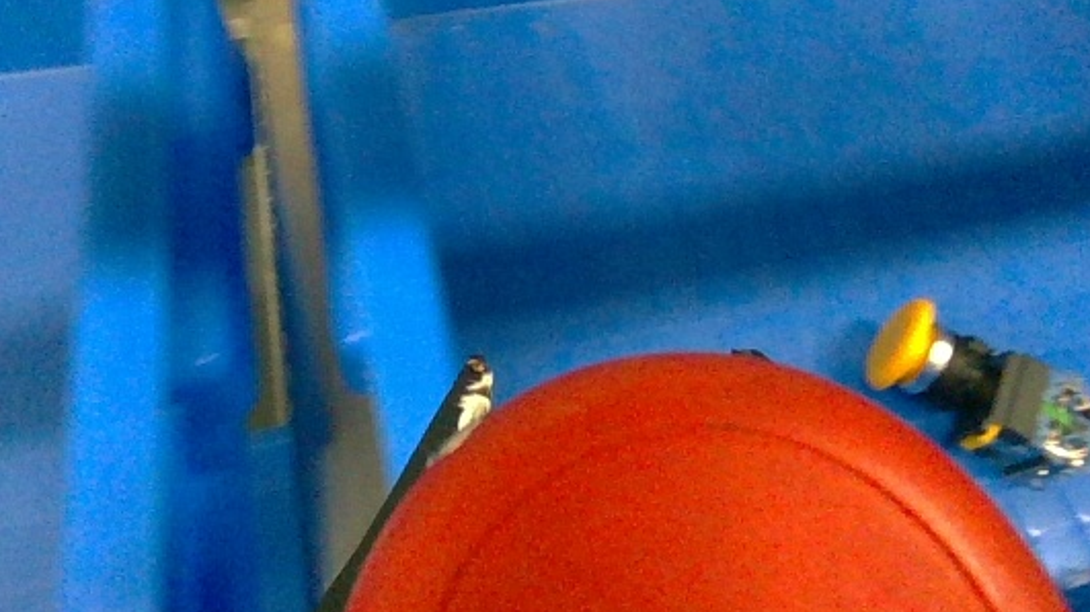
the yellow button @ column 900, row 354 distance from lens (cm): 30.7
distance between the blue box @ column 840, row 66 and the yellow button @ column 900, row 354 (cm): 15.7
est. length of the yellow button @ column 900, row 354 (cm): 3.7
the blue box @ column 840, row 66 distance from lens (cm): 40.3
